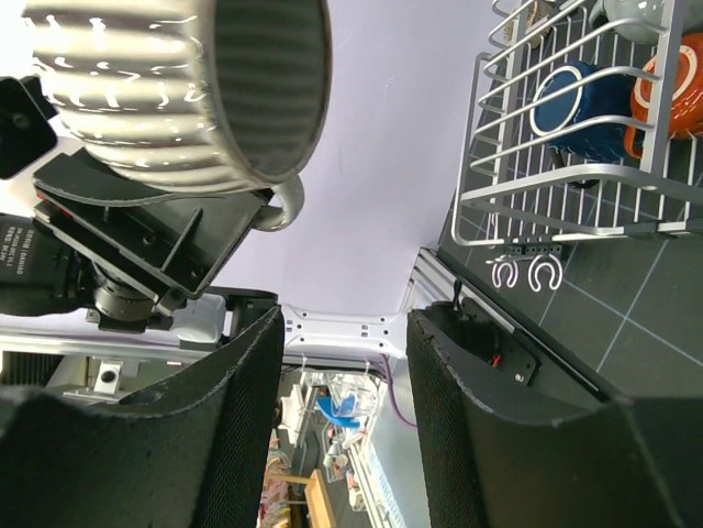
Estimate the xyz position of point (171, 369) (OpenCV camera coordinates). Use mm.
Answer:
(-368, 214, 869)

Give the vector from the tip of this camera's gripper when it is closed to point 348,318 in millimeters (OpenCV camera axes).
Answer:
(-3, 58, 449)

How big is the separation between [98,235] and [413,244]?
74.8cm

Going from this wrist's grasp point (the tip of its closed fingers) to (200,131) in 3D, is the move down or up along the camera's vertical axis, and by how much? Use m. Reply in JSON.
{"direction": "up", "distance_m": 0.059}

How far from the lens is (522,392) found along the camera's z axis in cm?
7.8

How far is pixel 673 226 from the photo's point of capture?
0.35 meters

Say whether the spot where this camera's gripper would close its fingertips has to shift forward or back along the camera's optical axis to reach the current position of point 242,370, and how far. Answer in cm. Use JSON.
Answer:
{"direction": "back", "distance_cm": 5.9}

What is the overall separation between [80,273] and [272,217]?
0.572 ft

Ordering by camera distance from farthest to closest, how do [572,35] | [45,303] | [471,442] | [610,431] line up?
1. [572,35]
2. [45,303]
3. [471,442]
4. [610,431]

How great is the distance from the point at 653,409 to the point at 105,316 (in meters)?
0.36

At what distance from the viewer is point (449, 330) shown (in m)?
0.59

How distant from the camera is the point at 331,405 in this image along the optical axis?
1.15 m

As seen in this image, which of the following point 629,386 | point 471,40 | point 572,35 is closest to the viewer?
point 629,386

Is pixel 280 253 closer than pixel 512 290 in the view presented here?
No

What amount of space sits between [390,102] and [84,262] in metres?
0.64

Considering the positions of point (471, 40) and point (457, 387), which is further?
point (471, 40)

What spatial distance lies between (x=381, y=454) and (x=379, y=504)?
10.0 centimetres

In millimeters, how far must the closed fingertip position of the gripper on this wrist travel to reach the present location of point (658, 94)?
234

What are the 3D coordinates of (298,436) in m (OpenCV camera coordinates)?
(-0.197, 0.618, 1.538)

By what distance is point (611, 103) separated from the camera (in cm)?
40.2

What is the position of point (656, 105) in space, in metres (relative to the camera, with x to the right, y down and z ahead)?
(0.175, -0.092, 0.246)

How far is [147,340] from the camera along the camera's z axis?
851 millimetres

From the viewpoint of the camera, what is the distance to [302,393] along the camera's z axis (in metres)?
1.53

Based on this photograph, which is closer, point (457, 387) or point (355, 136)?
point (457, 387)

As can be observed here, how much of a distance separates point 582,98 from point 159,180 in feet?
1.31

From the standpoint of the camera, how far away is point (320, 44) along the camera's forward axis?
18.2cm

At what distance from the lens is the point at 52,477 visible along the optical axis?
0.04 metres
